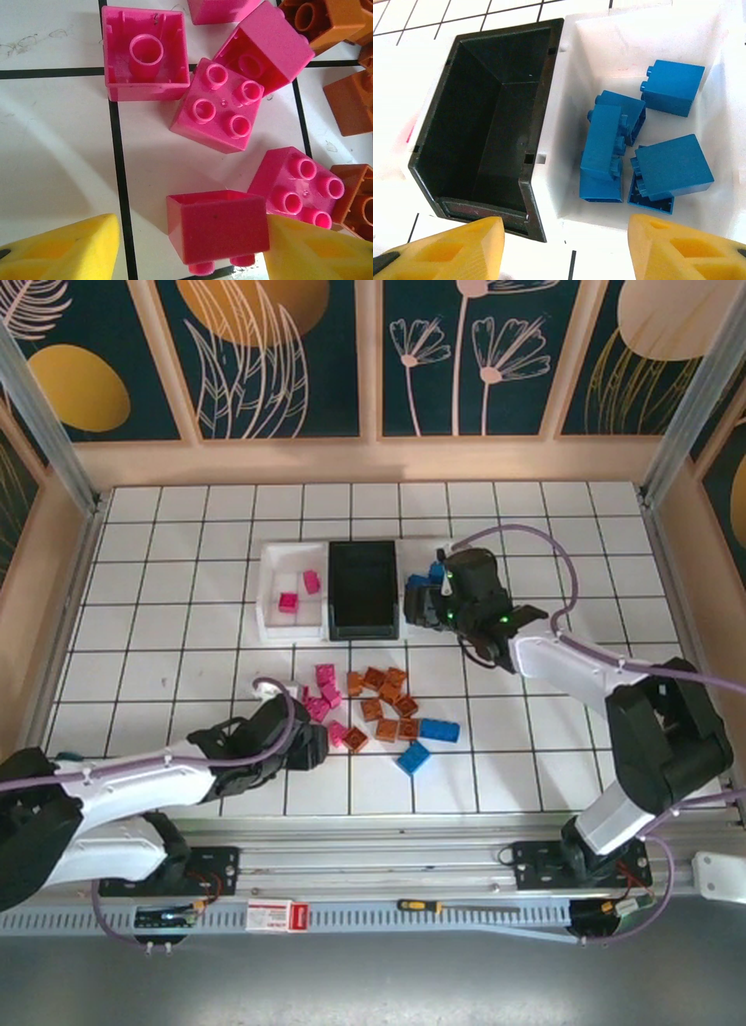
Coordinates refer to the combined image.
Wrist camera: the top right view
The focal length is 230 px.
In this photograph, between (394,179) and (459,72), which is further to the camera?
(394,179)

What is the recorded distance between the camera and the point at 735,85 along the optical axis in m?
0.13

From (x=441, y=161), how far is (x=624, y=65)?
7.68 inches

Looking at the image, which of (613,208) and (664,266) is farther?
(613,208)

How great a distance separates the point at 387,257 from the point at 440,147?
169 millimetres

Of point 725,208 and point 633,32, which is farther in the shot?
point 633,32

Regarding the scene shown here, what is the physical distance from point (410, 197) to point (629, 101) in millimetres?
231

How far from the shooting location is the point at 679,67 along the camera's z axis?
0.19 meters

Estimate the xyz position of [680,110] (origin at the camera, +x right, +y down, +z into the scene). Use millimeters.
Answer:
(104, -26, 197)

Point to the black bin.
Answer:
(484, 134)

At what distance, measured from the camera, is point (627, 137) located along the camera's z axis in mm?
180

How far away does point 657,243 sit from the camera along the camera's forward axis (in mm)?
66

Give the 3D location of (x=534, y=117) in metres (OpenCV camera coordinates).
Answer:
(-0.018, -0.016, 0.168)

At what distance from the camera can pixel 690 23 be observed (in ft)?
0.54

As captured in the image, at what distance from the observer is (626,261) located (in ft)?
0.61

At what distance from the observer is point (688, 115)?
20.3 cm

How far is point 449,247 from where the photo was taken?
7.0cm

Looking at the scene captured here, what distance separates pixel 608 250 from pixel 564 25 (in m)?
0.18
